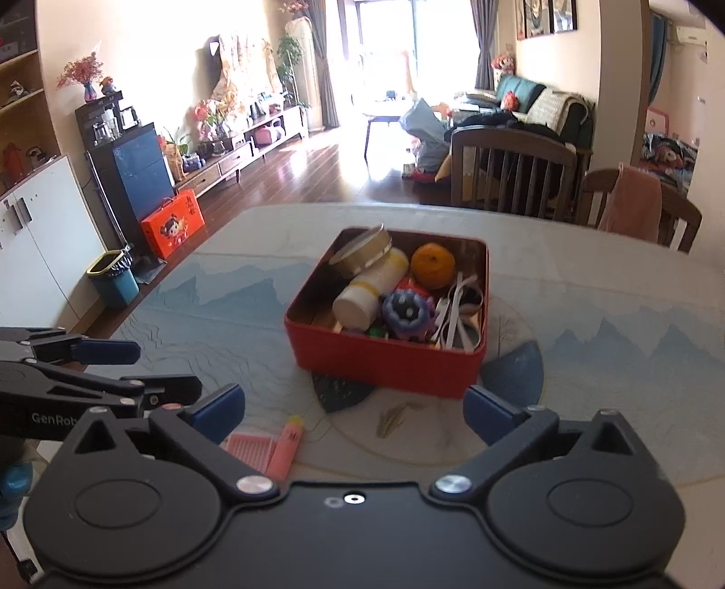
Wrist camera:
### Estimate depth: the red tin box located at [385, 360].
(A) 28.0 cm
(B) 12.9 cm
(A)

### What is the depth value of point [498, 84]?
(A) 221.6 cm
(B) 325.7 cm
(B)

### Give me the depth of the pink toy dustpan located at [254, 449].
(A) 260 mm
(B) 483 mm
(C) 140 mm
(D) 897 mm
(A)

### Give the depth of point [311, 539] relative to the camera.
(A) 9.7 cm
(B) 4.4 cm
(B)

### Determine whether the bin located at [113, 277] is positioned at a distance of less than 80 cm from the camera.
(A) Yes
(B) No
(B)

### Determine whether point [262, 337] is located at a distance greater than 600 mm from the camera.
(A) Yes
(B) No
(B)

